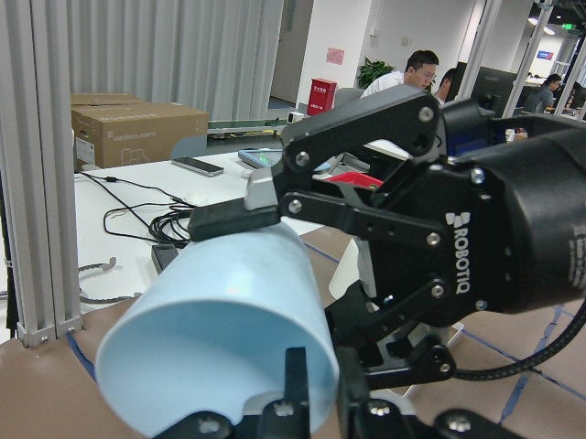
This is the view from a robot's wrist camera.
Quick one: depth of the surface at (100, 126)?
263.8 cm.
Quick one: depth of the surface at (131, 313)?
14.1 cm.
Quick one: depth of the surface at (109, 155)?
273.0 cm.
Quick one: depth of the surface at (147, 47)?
358.6 cm.
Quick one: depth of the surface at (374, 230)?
16.8 cm.
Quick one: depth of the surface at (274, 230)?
18.9 cm.
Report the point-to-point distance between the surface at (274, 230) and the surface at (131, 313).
7.1 cm.
